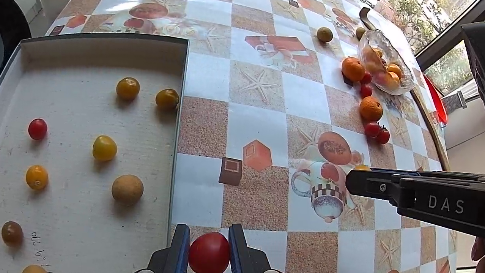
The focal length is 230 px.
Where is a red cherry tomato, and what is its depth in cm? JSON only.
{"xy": [208, 254], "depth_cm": 11.2}
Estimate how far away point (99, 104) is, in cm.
20.6
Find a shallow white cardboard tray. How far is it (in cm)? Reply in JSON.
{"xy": [88, 240], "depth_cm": 17.1}
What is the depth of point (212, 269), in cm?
11.2
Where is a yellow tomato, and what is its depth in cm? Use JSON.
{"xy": [104, 148], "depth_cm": 17.8}
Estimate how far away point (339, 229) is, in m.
0.221
